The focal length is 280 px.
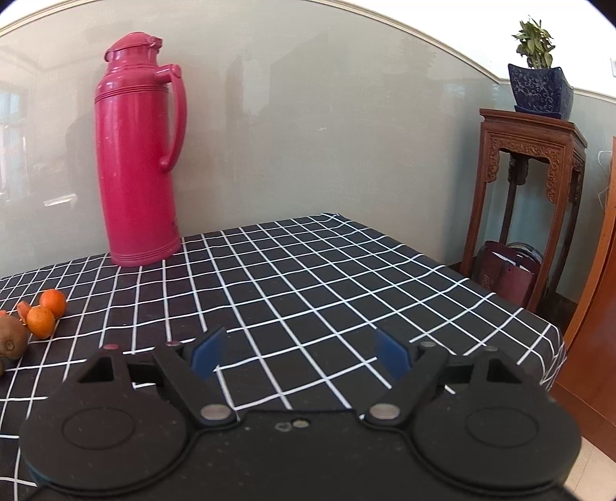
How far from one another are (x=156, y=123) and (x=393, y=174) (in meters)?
0.595

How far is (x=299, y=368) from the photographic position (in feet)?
0.746

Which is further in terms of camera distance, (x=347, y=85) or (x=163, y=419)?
(x=347, y=85)

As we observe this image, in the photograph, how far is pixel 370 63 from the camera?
57.5cm

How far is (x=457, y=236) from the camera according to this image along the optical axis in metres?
0.958

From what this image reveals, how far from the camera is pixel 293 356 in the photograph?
24.1 cm

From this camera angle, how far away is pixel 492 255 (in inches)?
28.32

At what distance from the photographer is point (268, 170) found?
57.3 cm

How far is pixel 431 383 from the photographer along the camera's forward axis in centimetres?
6.8

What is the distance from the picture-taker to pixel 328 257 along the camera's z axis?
17.16 inches

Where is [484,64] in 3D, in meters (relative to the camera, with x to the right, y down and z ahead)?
(0.733, -0.793, 0.768)

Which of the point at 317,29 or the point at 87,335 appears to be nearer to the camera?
the point at 87,335

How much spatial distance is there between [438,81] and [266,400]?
36.72 inches

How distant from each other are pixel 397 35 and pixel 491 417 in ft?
2.845

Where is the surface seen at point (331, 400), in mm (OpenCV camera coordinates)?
(22, 102, 195)

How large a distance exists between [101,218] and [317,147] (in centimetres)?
47.8

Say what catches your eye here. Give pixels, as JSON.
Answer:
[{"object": "potted plant", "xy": [537, 85]}, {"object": "carved wooden stand", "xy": [564, 179]}, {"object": "kiwi", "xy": [12, 339]}]

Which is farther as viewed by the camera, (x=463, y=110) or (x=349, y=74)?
(x=463, y=110)
